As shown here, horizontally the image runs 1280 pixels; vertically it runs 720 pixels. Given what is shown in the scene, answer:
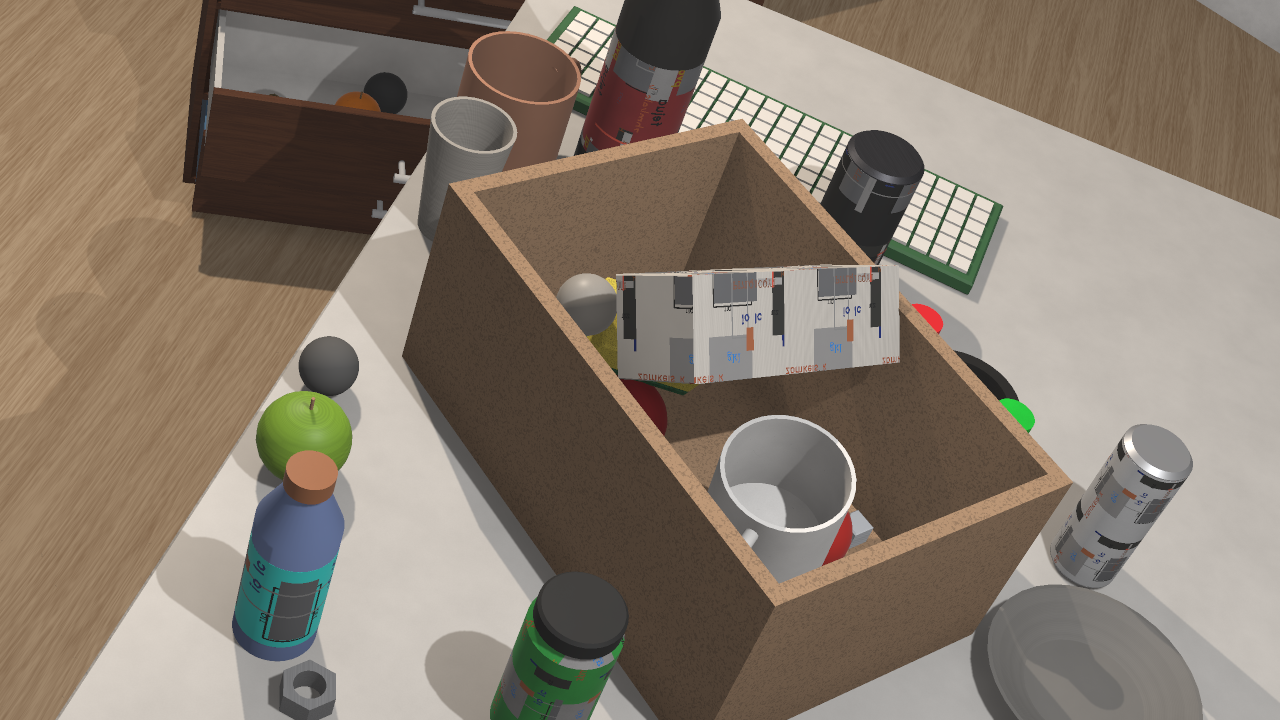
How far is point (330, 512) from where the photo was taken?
3.647 feet

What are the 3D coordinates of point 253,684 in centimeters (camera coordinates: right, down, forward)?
(-23.8, 20.0, 116.6)

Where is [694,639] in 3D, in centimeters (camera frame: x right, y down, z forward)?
(3.4, 17.3, 117.5)

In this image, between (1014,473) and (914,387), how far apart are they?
100 millimetres

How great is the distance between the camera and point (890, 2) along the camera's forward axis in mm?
3312

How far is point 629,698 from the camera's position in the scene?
1.237m

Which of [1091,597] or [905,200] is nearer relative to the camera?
[1091,597]

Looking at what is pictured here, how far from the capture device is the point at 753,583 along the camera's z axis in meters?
1.111

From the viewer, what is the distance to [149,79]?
2626 millimetres

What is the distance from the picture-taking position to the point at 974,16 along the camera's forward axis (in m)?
3.358

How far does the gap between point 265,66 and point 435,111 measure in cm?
109.2

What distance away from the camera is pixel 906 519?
1.368 metres

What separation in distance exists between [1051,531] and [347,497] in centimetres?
54.3

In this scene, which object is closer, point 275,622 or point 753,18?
point 275,622

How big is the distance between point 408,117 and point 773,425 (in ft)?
3.698

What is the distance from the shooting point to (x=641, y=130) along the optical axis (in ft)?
4.986

